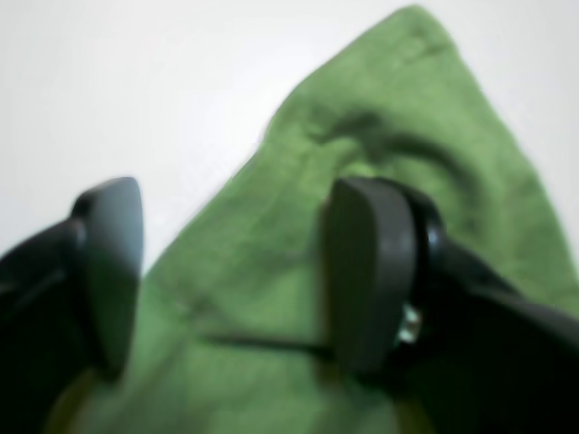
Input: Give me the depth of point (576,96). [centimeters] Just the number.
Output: 14.8
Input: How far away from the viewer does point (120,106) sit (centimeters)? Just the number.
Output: 14.1
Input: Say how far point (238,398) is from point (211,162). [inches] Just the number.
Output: 2.7
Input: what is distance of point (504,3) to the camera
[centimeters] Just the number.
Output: 15.4
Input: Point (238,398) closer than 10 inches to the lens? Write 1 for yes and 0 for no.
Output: 1
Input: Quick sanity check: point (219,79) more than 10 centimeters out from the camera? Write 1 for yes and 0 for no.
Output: 1
